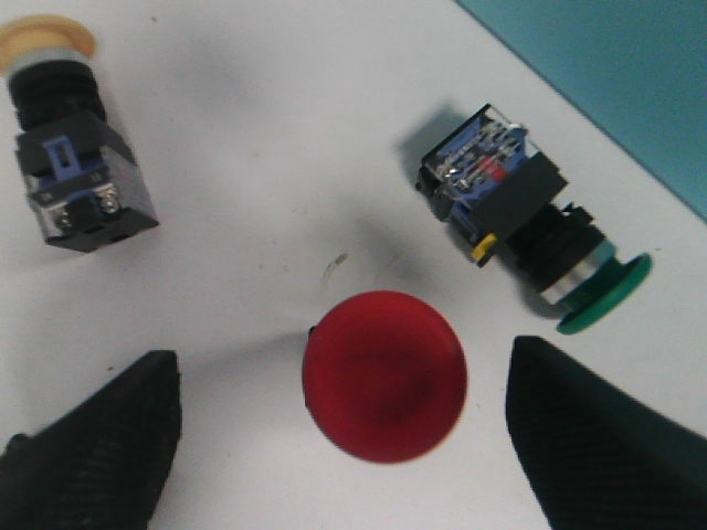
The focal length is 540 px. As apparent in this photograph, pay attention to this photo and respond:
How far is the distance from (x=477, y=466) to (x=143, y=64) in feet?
0.662

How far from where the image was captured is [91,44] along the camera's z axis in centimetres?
20.1

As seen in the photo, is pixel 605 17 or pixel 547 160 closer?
pixel 547 160

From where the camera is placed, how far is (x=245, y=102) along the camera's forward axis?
0.220m

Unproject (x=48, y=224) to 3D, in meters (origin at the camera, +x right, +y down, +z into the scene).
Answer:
(-0.098, -0.005, 0.176)

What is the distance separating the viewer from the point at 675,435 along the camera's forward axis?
7.5 centimetres

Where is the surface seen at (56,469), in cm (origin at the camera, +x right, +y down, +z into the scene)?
(-3.7, 2.9, 6.8)

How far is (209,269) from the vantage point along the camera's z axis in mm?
205

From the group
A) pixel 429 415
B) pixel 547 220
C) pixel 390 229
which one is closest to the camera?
pixel 429 415

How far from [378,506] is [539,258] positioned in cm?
10.0

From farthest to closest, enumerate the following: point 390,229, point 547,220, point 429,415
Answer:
1. point 390,229
2. point 547,220
3. point 429,415

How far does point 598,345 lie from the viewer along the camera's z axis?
0.197m

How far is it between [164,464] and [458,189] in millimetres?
124

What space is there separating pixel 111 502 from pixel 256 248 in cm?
13.3

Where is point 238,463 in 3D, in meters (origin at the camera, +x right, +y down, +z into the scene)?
(-0.040, 0.078, 0.191)

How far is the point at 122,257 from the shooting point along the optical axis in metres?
0.207

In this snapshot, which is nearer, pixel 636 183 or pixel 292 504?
pixel 292 504

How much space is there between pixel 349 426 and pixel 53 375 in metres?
0.129

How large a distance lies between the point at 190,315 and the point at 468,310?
0.103m

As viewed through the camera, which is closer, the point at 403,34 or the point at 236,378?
the point at 236,378

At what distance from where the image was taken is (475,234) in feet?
0.610

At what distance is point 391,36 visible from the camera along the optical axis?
0.225 metres

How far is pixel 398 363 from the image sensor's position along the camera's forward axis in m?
0.129
